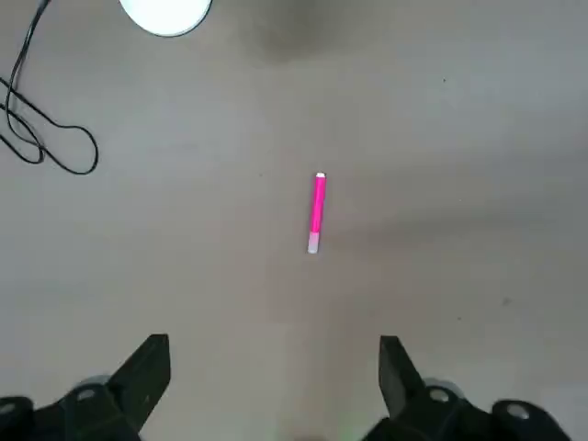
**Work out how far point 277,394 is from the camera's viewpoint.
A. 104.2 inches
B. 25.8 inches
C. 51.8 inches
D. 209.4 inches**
B

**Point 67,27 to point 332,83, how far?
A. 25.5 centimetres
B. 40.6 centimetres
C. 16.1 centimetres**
B

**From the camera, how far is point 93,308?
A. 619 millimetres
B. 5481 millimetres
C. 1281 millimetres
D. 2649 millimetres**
A

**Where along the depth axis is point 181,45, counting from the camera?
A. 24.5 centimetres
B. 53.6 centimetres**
B

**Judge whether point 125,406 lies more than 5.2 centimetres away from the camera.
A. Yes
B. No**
A

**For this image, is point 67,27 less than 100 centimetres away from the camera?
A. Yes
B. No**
A

